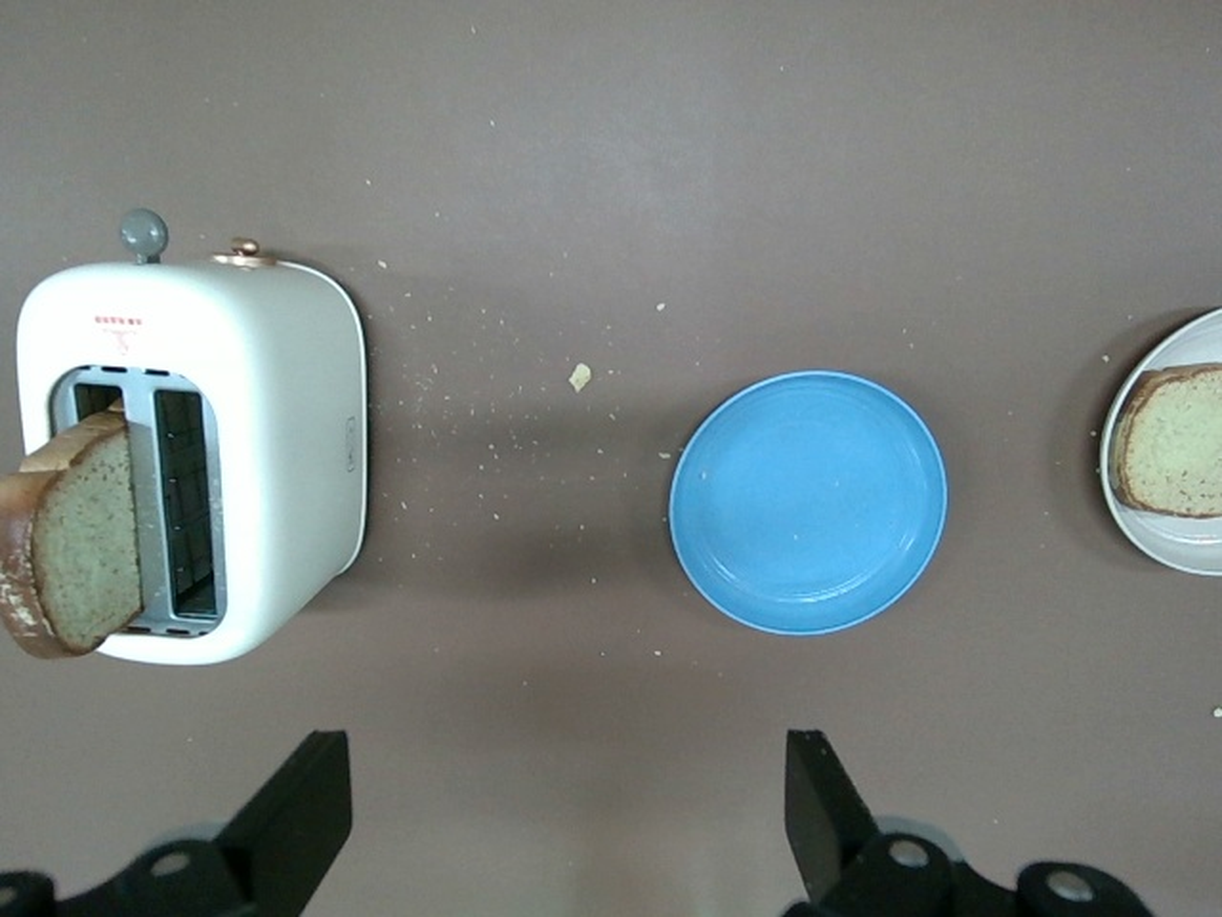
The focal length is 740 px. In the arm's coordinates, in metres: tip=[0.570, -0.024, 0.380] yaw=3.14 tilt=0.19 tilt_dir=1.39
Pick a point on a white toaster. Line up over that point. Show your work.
White toaster: at (251, 469)
Spot straight below the gripper: (620, 405)
Offset right in the image ≈ -0.191 m
Offset up in the image ≈ 0.001 m
Image right, in the arm's axes = (cos(yaw), sin(yaw)) = (cos(3.14), sin(3.14)) = (-1.000, 0.002)
Image up, in the arm's axes = (-sin(yaw), cos(yaw)) = (-0.002, -1.000)
Move = offset right × image right + offset up × image up = -0.191 × (-1.000, 0.002) + 0.001 × (-0.002, -1.000) = (0.191, -0.001) m
New position = tip + move = (0.570, -0.024) + (0.191, -0.001) = (0.761, -0.025) m
Length of the move = √(0.191² + (-0.001)²) = 0.191 m
Lined up before the move (within 0.02 m)? 0.191 ≥ 0.02, so no
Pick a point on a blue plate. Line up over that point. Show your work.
Blue plate: at (808, 503)
Spot straight below the gripper: (620, 405)
Offset right in the image ≈ 0.137 m
Offset up in the image ≈ -0.075 m
Image right, in the arm's axes = (cos(yaw), sin(yaw)) = (cos(3.14), sin(3.14)) = (-1.000, 0.002)
Image up, in the arm's axes = (-sin(yaw), cos(yaw)) = (-0.002, -1.000)
Move = offset right × image right + offset up × image up = 0.137 × (-1.000, 0.002) + (-0.075) × (-0.002, -1.000) = (-0.137, 0.075) m
New position = tip + move = (0.570, -0.024) + (-0.137, 0.075) = (0.433, 0.051) m
Length of the move = √((-0.137)² + 0.075²) = 0.156 m
Lined up before the move (within 0.02 m)? 0.156 ≥ 0.02, so no
